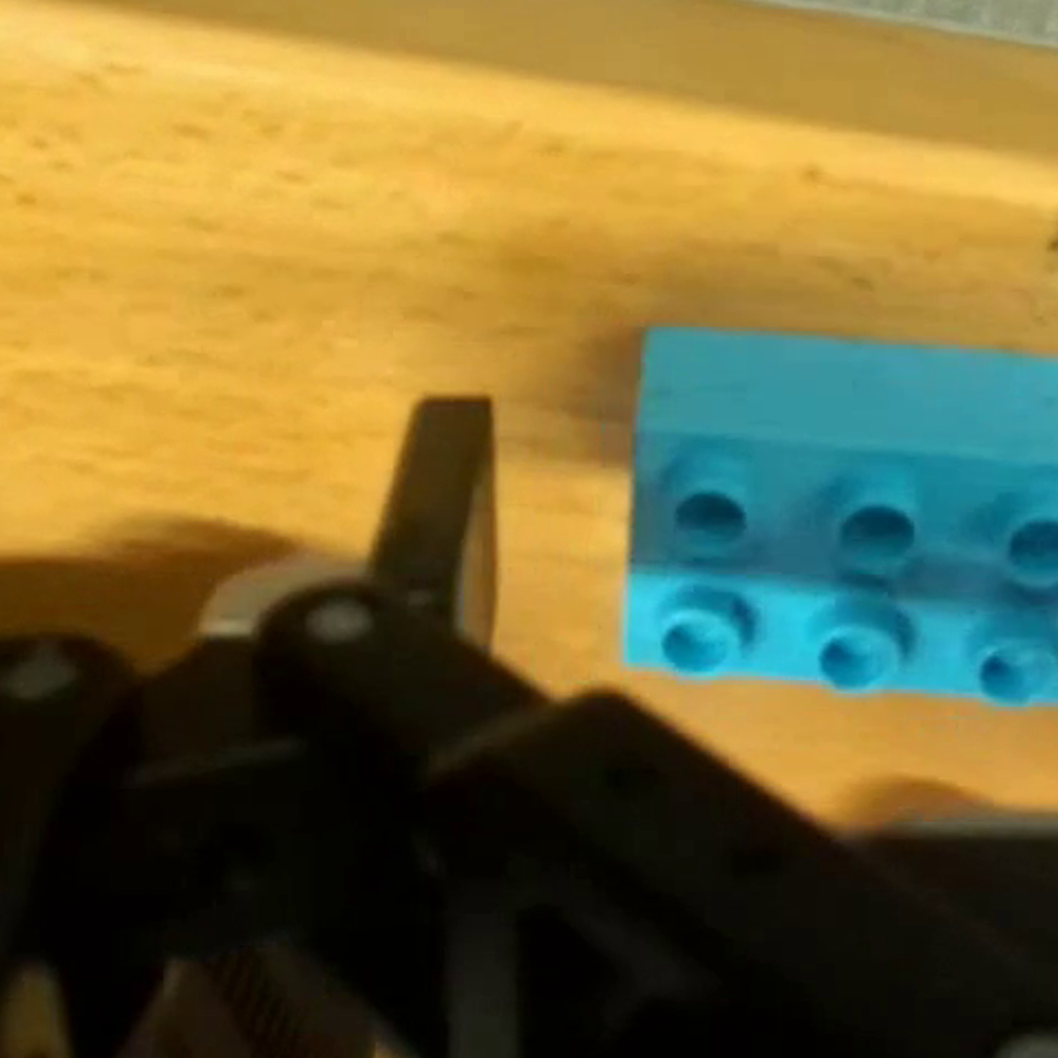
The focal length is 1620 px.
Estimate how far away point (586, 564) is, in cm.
20.2
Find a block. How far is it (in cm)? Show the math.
Pixel: (939, 520)
Opposite edges: (948, 695), (976, 351)
Span in pixels = sqrt((976 - 948)^2 + (695 - 351)^2) = 345 px
Physical span ≈ 3.7 cm
Distance from the camera = focal length * physical span / span in pixels = 1620 * 3.7 / 345 = 17.4 cm
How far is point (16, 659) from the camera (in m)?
0.105
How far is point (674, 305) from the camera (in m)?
0.180
